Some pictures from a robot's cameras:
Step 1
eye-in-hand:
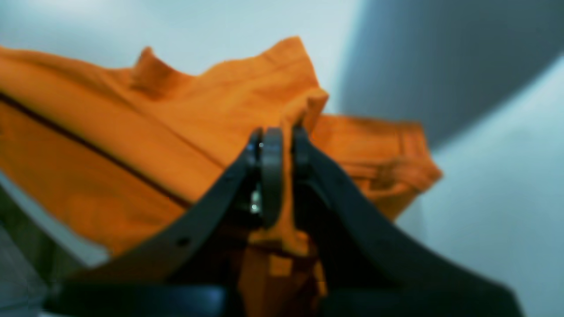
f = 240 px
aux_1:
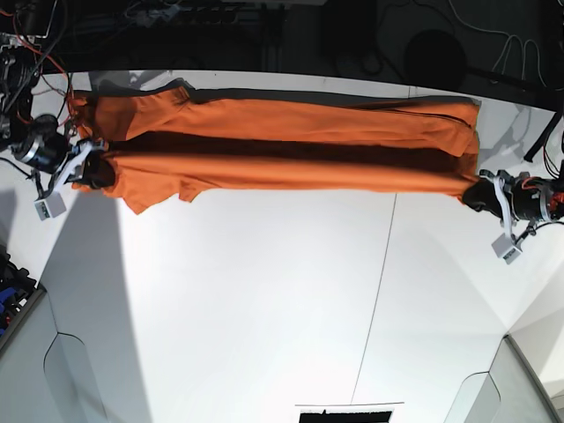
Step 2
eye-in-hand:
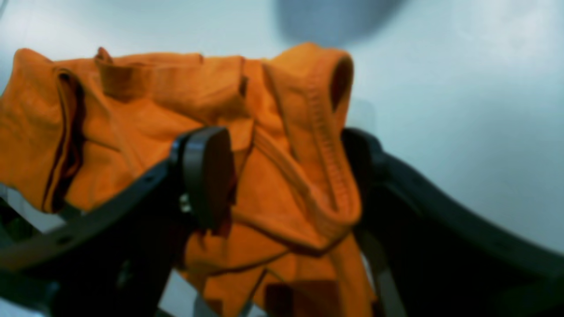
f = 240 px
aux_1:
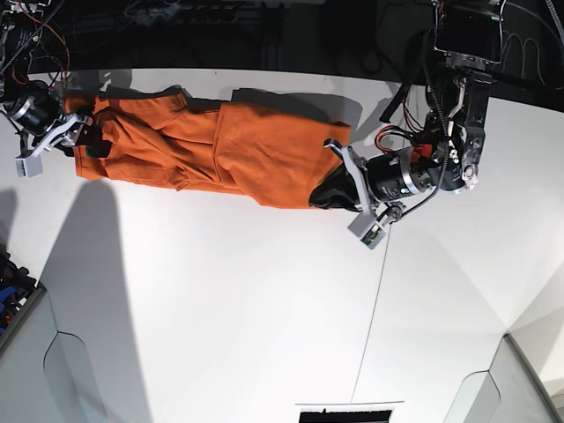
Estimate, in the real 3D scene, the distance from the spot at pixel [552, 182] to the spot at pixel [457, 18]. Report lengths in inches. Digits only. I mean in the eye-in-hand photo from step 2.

2.9

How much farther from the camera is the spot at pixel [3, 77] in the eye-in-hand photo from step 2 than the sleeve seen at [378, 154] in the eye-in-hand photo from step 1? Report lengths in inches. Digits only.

7.4

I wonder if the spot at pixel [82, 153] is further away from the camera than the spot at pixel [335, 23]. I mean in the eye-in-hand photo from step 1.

yep

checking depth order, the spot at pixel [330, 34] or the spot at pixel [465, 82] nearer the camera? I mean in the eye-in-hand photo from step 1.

spot at pixel [465, 82]

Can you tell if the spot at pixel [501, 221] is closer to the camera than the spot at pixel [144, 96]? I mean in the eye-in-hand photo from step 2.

yep

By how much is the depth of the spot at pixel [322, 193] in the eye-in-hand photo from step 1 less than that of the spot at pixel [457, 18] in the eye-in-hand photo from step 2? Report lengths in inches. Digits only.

0.9

